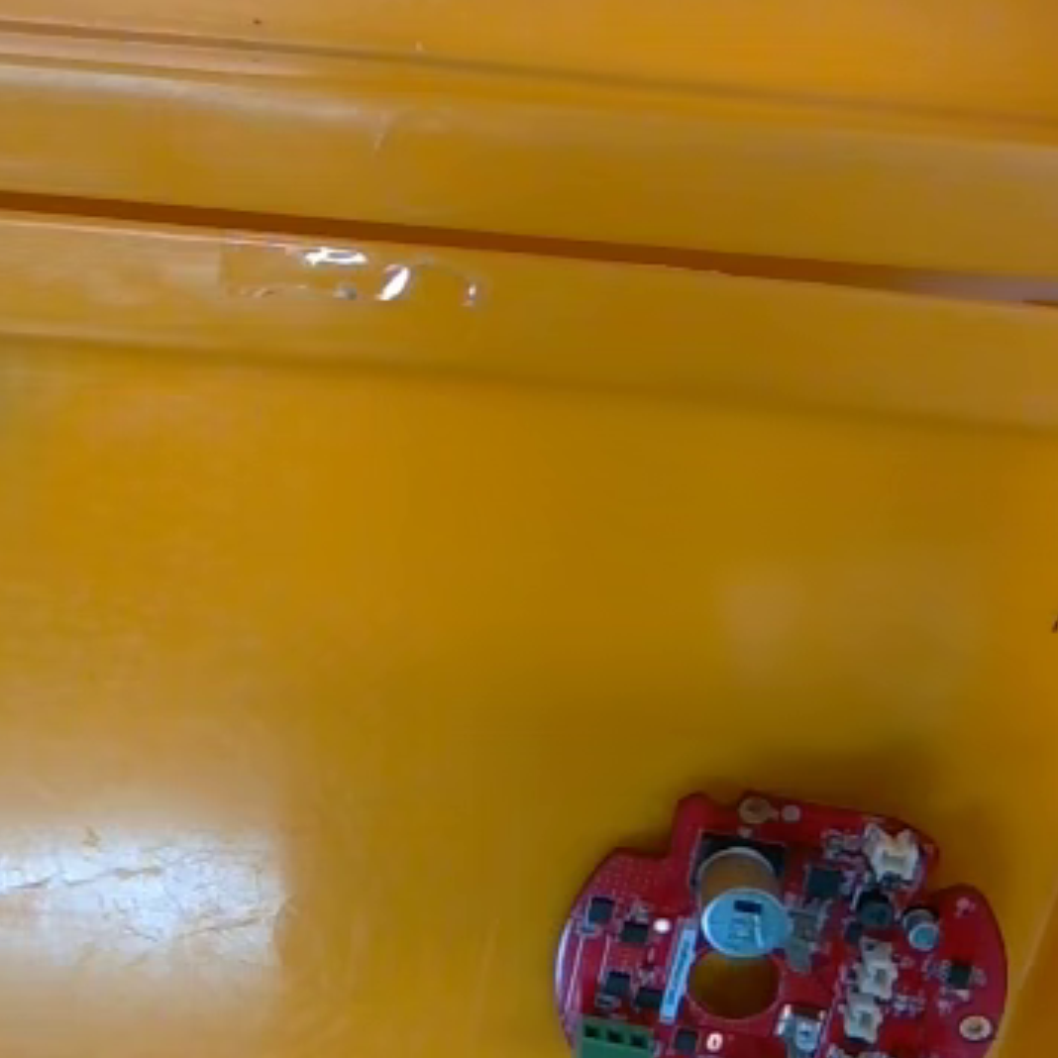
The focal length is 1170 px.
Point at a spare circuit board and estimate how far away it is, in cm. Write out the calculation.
Position in the image: (783, 973)
Endpoints: (561, 926), (999, 1023)
Apparent size = sqrt((999 - 561)^2 + (1023 - 926)^2) = 449 px
Actual size: about 9.2 cm
Depth = focal length * actual size / apparent size = 1170 * 9.2 / 449 = 24.0 cm
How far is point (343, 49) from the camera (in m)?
0.190
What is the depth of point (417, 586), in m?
0.224
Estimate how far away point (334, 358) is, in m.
0.144
